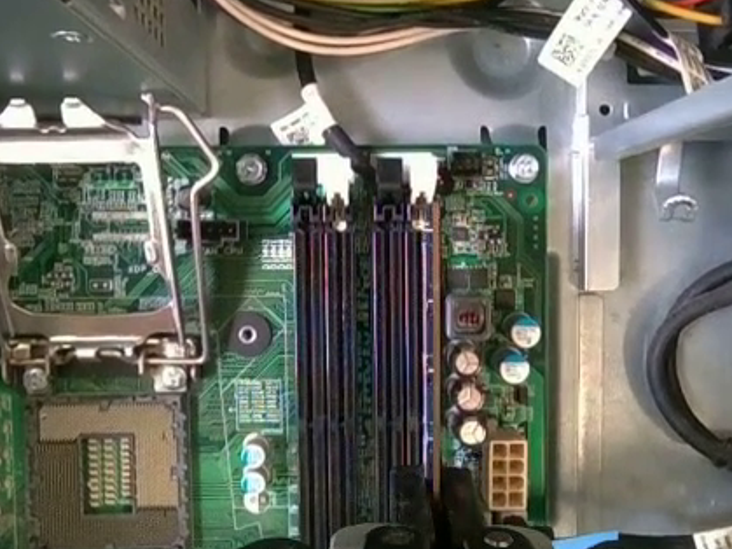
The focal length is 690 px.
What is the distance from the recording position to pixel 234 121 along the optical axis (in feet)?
0.63

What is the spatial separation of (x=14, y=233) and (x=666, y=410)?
0.612 feet

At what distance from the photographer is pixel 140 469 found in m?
0.19

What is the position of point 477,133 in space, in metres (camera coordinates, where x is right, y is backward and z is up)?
(0.032, -0.194, 0.040)

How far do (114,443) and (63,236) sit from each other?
5.6 centimetres

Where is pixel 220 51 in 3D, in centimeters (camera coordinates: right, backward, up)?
(-4.0, -19.0, 6.1)

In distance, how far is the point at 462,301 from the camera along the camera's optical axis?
18.0cm

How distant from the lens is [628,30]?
17.5 centimetres

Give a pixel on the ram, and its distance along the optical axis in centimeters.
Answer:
(425, 352), 17.8 centimeters

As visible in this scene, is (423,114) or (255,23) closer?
(255,23)

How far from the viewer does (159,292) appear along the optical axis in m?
0.18

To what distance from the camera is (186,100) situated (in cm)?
16.9

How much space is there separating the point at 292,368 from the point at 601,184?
0.10m

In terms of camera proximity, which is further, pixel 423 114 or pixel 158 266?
pixel 423 114

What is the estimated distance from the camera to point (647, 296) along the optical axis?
0.20m

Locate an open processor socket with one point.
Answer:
[107, 467]

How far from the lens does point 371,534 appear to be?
12.2 centimetres

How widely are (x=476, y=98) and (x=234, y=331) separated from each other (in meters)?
0.09
